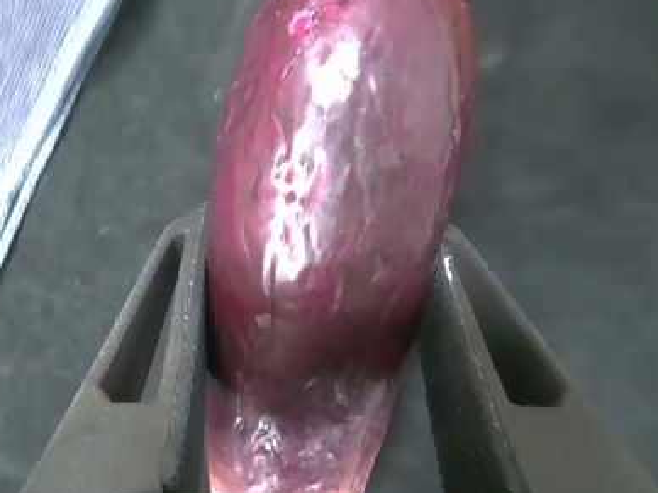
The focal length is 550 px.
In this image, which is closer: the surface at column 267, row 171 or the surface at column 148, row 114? The surface at column 267, row 171
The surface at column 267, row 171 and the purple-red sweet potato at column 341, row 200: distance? Approximately 13 mm
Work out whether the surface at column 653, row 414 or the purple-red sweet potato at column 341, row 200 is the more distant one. The surface at column 653, row 414
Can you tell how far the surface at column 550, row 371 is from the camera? Approximately 92 mm
